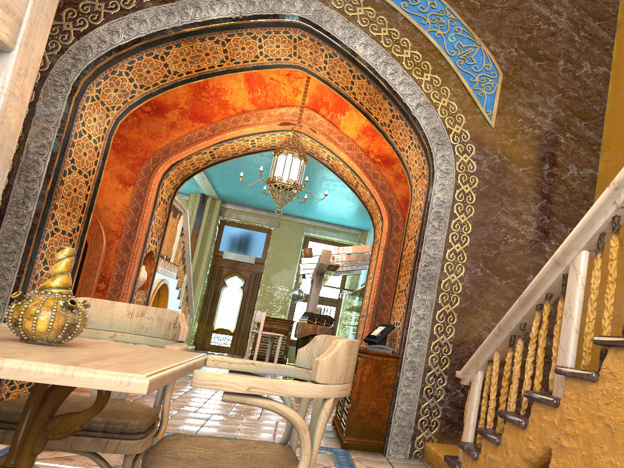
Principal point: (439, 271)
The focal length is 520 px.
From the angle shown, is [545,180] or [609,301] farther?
[545,180]

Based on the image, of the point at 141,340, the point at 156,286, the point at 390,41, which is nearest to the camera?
the point at 141,340

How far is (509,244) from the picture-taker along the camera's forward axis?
6.00 metres

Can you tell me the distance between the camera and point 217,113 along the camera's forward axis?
8334 mm

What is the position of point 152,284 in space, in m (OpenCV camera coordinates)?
(-4.84, 0.23, 8.83)

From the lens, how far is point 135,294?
8.04 meters

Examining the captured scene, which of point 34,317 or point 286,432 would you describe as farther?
point 286,432

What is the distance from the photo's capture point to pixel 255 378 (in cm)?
168

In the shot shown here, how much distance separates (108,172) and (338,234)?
874 centimetres

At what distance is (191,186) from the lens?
1425 cm

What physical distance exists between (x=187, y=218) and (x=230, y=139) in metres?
2.79

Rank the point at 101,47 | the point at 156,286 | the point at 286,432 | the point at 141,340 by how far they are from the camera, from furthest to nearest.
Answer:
1. the point at 156,286
2. the point at 101,47
3. the point at 141,340
4. the point at 286,432

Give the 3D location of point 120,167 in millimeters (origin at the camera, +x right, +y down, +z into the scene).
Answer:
(-4832, -1579, 7887)

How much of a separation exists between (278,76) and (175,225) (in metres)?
3.77

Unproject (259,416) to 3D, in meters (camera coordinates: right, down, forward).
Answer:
(-2.19, 1.82, 6.52)

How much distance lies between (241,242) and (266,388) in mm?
15154

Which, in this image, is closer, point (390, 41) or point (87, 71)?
point (87, 71)

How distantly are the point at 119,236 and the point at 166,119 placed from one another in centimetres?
194

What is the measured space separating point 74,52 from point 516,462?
5.41 metres

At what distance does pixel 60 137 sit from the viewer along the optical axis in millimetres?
4875

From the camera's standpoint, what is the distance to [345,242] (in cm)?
1659

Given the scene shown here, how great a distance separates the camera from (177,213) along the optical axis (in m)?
9.92

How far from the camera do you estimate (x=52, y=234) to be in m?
5.08
